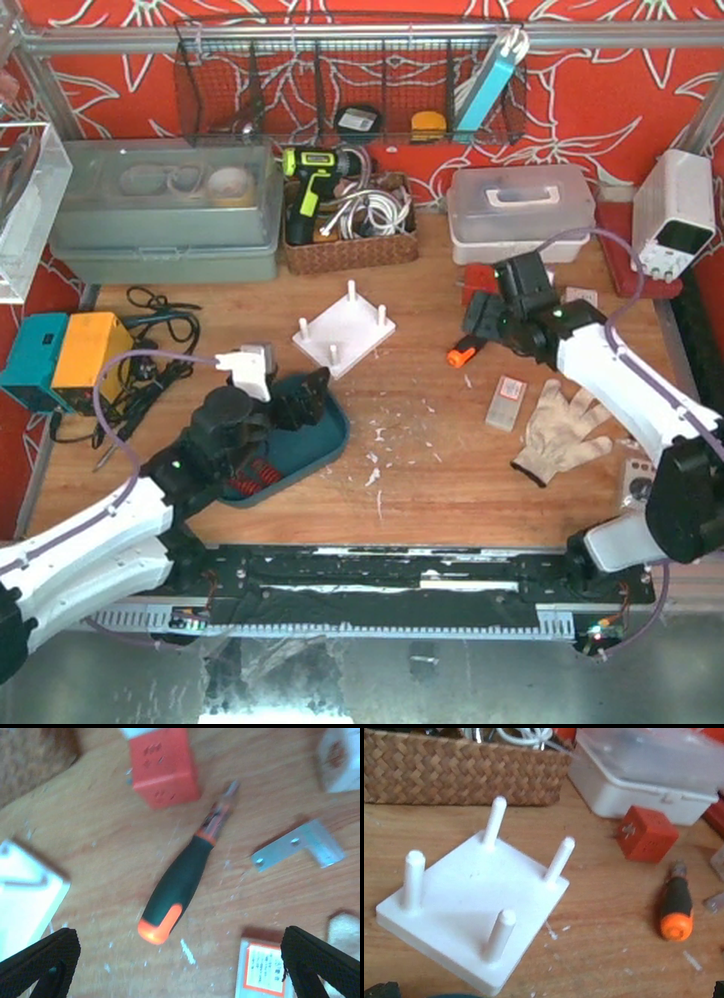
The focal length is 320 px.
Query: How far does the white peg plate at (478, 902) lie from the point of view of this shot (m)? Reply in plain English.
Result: Around 0.299m.
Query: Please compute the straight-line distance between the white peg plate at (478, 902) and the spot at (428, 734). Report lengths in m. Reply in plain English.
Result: It comes to 0.204m.
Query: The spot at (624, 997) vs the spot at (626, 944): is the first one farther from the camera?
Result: nope
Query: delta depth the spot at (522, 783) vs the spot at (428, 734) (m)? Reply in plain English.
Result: It's 0.060m deeper.
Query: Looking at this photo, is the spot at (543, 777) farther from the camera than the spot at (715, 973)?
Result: yep
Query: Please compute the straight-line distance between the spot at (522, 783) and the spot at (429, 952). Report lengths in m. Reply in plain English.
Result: They're about 0.255m apart.
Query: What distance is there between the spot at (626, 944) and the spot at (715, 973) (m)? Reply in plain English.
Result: About 0.117m apart.
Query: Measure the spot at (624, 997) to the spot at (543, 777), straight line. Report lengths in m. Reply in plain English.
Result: My estimate is 0.291m.
